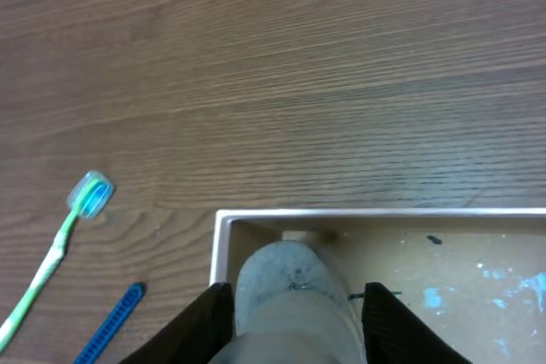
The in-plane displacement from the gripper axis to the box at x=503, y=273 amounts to 5.2 inches right and 2.7 inches down.
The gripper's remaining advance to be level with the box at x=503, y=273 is 3.6 inches.
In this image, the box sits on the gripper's right.
